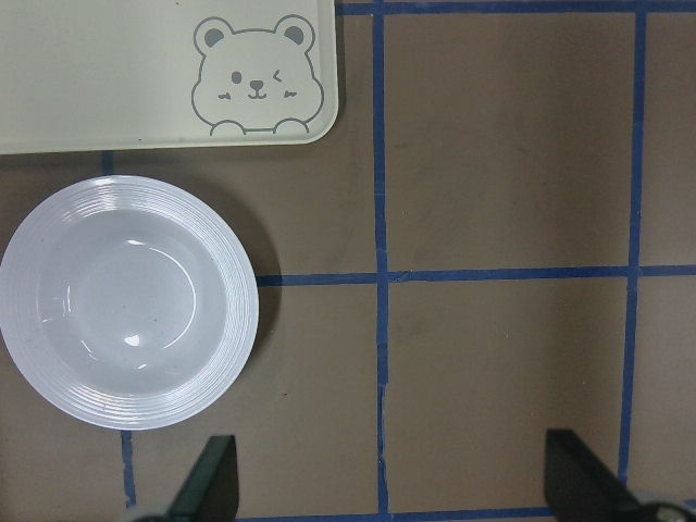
The surface at (494, 504) to the surface at (1, 116), how far in cm? Roughly is fine. 58 centimetres
So how far is the surface at (28, 230) from the surface at (339, 285) in cm? Roughly is fine. 27 centimetres
depth of the surface at (339, 285)
(in cm) Roughly is fine. 47 centimetres
If you measured straight from the surface at (431, 436) to the surface at (189, 49) with a ruler, what would you get in cm? Roughly is fine. 42 centimetres
